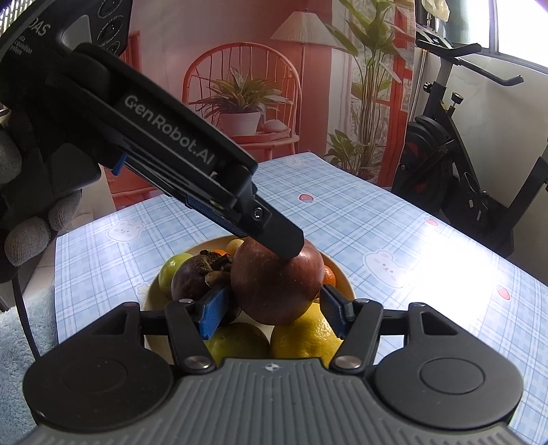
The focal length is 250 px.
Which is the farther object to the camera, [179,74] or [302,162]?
[179,74]

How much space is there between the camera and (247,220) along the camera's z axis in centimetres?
11.7

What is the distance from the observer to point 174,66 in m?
0.673

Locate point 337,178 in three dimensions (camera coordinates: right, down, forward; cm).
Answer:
(13.8, -9.7, 50.6)

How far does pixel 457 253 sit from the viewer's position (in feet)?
1.034

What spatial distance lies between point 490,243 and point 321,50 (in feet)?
3.176

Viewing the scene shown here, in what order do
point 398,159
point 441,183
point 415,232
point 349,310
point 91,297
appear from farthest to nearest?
point 398,159 → point 441,183 → point 415,232 → point 91,297 → point 349,310

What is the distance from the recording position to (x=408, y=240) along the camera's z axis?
13.41 inches

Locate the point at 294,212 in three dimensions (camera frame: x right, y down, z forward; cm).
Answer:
(3.7, -2.0, 39.3)

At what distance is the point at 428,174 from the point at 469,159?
22.4 centimetres

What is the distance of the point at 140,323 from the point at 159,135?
61mm

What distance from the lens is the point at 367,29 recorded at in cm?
70.5

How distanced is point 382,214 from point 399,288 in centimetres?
15.0

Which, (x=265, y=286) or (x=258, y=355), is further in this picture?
(x=258, y=355)

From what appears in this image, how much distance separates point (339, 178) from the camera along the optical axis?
1.645 ft

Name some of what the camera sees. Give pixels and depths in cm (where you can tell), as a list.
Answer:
- bowl [346, 279]
- mangosteen [194, 281]: 14.8 cm
- green fruit [171, 270]

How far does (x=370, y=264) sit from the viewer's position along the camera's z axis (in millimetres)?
307

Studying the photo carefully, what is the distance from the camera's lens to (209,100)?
76.6 cm
